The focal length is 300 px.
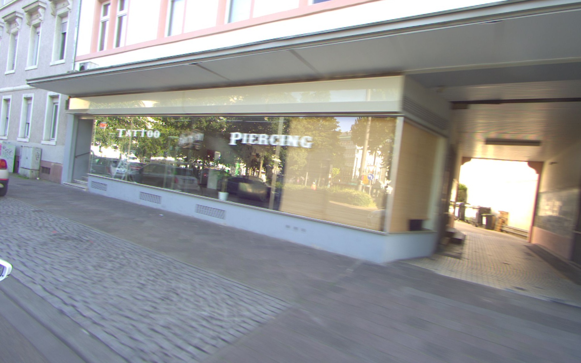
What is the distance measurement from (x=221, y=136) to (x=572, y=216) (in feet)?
55.0

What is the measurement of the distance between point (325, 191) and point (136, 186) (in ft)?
22.2

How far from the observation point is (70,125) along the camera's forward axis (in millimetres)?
12449

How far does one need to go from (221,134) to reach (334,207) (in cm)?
1288

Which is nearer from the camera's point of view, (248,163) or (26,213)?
(26,213)

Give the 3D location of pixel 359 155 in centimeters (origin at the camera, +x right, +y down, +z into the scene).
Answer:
(138, -67, 604)

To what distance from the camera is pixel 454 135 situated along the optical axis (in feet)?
29.7

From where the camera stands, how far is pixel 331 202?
20.6 ft

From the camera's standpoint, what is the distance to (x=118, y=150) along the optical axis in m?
11.5

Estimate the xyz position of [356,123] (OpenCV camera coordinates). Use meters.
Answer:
(1.35, -1.32, 6.21)

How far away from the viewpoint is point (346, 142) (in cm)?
624

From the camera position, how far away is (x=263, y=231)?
7135 millimetres

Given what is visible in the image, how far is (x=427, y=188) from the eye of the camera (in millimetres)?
6853

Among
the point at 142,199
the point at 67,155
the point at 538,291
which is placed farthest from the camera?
the point at 67,155

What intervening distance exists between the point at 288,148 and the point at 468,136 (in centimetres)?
690

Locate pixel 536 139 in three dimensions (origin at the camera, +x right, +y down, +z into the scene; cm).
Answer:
(762, -151, 930)

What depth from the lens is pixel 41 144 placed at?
1389 cm

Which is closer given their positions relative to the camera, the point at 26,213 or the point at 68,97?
the point at 26,213

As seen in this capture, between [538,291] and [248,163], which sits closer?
[538,291]

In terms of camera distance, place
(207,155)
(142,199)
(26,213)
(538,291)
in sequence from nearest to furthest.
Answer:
(538,291), (26,213), (142,199), (207,155)

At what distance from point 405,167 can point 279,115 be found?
9.94 ft

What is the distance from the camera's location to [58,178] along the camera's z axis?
504 inches

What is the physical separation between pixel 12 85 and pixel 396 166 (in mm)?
20689
